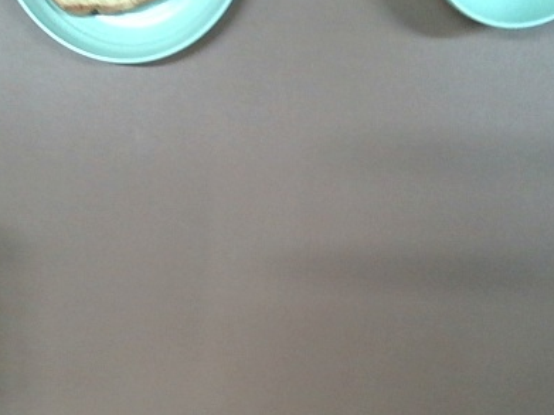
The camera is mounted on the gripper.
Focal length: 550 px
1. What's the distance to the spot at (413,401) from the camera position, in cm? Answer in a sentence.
The camera is separated from the spot at (413,401) by 55 centimeters.
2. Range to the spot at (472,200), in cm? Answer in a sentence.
The camera sees the spot at (472,200) at a depth of 51 centimeters.
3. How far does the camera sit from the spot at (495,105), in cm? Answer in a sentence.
The spot at (495,105) has a depth from the camera of 49 centimeters.
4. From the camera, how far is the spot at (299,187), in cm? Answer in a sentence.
In this image, the depth of the spot at (299,187) is roughly 50 centimeters.
